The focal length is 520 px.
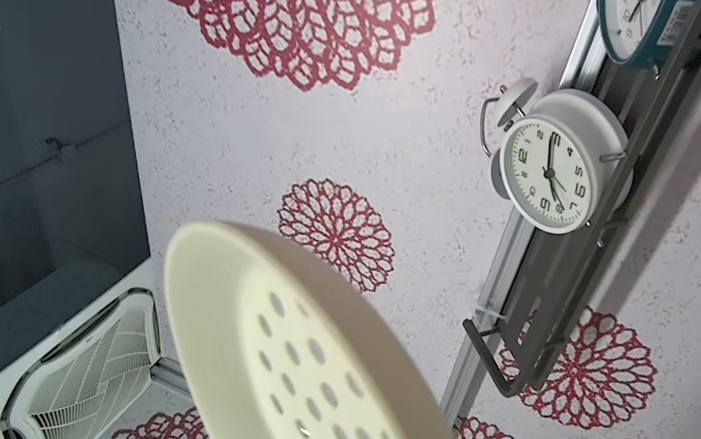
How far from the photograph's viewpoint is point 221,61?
2.181 feet

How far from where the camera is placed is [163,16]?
67.1 cm

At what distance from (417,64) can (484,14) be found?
0.286 ft

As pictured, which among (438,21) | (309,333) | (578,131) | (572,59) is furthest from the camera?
(438,21)

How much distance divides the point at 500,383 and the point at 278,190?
371mm

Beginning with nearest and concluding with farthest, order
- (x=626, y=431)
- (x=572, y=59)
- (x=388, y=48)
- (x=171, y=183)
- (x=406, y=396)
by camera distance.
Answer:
(x=406, y=396) → (x=572, y=59) → (x=388, y=48) → (x=626, y=431) → (x=171, y=183)

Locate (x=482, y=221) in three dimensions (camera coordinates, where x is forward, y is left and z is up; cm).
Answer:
(60.3, -16.2, -0.2)

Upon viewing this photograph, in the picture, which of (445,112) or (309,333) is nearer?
(309,333)

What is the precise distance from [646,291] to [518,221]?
7.19 inches

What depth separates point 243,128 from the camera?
700 millimetres

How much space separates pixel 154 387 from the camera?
1053 mm

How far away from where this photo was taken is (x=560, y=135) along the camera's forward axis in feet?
1.308

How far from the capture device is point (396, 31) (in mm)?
544

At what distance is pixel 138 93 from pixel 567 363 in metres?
0.650

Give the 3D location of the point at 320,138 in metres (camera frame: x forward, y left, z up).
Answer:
(0.653, 0.027, 0.090)

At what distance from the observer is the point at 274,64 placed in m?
0.632

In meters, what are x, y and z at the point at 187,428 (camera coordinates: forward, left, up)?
(0.996, 0.271, -0.347)

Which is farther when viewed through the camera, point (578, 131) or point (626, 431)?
point (626, 431)

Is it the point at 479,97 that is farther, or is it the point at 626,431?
the point at 626,431

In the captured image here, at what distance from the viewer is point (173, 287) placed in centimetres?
14.9

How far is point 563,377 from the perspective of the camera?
0.661 metres

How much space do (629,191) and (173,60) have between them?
0.551 meters

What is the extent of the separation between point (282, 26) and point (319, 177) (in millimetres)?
169
